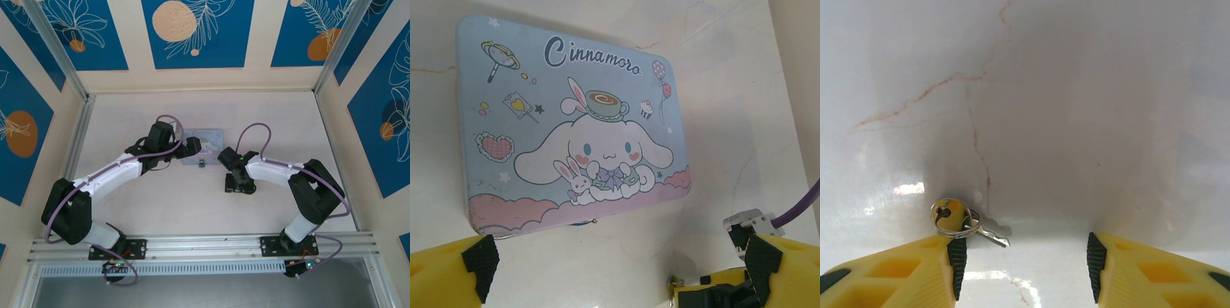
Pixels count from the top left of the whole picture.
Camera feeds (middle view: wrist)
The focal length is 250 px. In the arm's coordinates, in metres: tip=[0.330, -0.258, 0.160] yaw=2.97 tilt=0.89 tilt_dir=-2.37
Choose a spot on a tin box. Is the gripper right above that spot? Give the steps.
Tin box: pixel (570, 121)
Where the gripper would land: (550, 235)
Offset right in the picture: about 0.009 m
Offset up in the picture: about 0.072 m
Picture right, in the arm's axes = (cos(yaw), sin(yaw)) = (cos(2.97), sin(2.97)) = (-0.985, 0.171)
Picture up, in the arm's axes = (-sin(yaw), cos(yaw)) = (-0.171, -0.985)
Move = offset right * picture right + offset up * picture up = 0.009 * (-0.985, 0.171) + 0.072 * (-0.171, -0.985) = (-0.021, -0.069) m
Target = tip + move = (0.330, -0.258) + (-0.021, -0.069) = (0.309, -0.327) m
Length of the move = sqrt((-0.021)^2 + (-0.069)^2) = 0.072 m
Lined up (within 0.02 m)? 0.072 >= 0.02, so no
